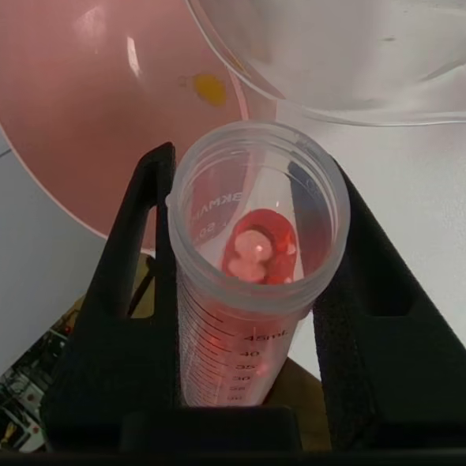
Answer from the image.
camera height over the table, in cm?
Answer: 21.3 centimetres
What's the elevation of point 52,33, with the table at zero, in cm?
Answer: 4.4 centimetres
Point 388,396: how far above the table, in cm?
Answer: 17.0 centimetres
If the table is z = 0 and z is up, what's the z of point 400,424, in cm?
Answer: 17.3 centimetres
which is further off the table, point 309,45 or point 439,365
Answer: point 439,365
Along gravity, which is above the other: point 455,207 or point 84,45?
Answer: point 84,45
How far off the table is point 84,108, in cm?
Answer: 4.0 centimetres
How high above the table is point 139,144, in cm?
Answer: 3.1 centimetres
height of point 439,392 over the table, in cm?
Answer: 16.6 centimetres
